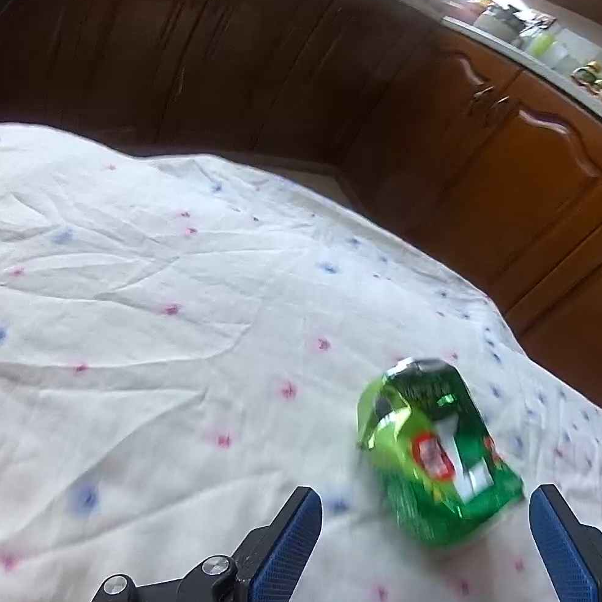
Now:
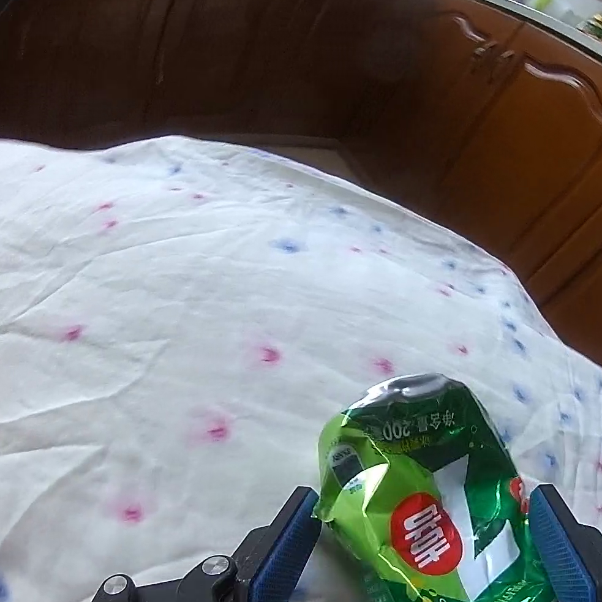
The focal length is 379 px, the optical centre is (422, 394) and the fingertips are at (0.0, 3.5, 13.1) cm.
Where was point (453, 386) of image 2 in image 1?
[450, 369]
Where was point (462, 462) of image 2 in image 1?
[452, 419]
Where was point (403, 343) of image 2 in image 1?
[412, 346]
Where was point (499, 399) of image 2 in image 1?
[480, 393]
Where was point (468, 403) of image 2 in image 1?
[459, 385]
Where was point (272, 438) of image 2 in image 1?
[326, 400]
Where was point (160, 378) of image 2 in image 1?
[245, 350]
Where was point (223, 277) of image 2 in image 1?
[287, 285]
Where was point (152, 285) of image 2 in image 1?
[233, 283]
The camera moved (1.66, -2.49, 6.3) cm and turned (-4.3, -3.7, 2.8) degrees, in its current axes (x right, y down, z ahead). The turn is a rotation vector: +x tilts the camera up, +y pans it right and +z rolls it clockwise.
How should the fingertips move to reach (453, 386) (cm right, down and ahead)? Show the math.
Match in image 1: (450, 369)
Lens distortion: small
With the camera's turn undone = (450, 369) rotated by (4.3, 3.7, -2.8) degrees = (473, 338)
Disparity in y = 338 - 386 = -48 px
Pixels from centre = 338 - 394 = -56 px
Depth = (focal length · move down - pixels from centre · move ahead) / disparity = (379 · (-2.49) - (-56) · 6.3) / (-48) = (-943.71 - (-352.8)) / (-48) = -590.91 / (-48) = 12.3 cm
Right of the camera = (x - centre x) · depth / focal length = (453 - 422) · 12.3 / 379 = 1.0 cm
Down from the camera = (y - centre y) · depth / focal length = (386 - 394) · 12.3 / 379 = -0.3 cm
From the fingertips = (right, down, depth) - fingertips = (1.0, -0.3, 12.3) - (0.0, 3.5, 13.1) = (1.0, -3.8, -0.8) cm
Between the fingers? no
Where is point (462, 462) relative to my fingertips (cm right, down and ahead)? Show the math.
Match in image 1: (452, 419)
Lens distortion: small
With the camera's turn undone = (452, 419) rotated by (4.3, 3.7, -2.8) degrees = (477, 388)
Disparity in y = 388 - 462 = -74 px
Pixels from centre = 388 - 394 = -6 px
Depth = (focal length · move down - pixels from centre · move ahead) / disparity = (379 · (-2.49) - (-6) · 6.3) / (-74) = (-943.71 - (-37.8)) / (-74) = -905.91 / (-74) = 12.2 cm
Right of the camera = (x - centre x) · depth / focal length = (462 - 422) · 12.2 / 379 = 1.3 cm
Down from the camera = (y - centre y) · depth / focal length = (462 - 394) · 12.2 / 379 = 2.2 cm
From the fingertips = (right, down, depth) - fingertips = (1.3, 2.2, 12.2) - (0.0, 3.5, 13.1) = (1.3, -1.3, -0.9) cm
Between the fingers? maybe
